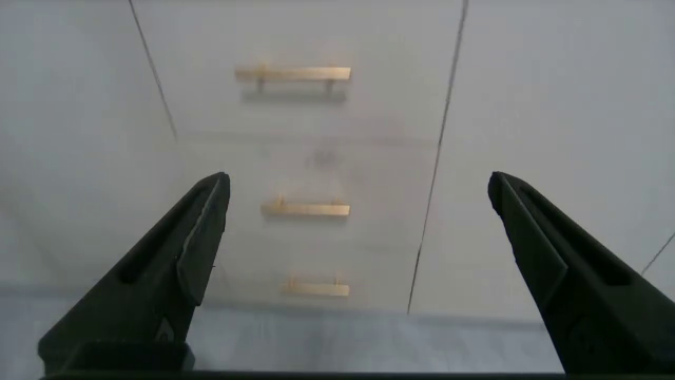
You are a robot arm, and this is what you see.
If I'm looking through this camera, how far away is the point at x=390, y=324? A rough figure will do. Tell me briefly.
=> About 85 cm from the camera.
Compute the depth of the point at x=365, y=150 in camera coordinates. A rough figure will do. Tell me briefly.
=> Depth: 53 cm.
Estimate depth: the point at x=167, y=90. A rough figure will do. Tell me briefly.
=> Estimated at 49 cm.
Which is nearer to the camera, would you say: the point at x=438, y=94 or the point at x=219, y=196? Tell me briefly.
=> The point at x=219, y=196 is the nearer one.
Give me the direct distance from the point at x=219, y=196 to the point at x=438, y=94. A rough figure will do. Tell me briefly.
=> Around 41 cm, point to point.
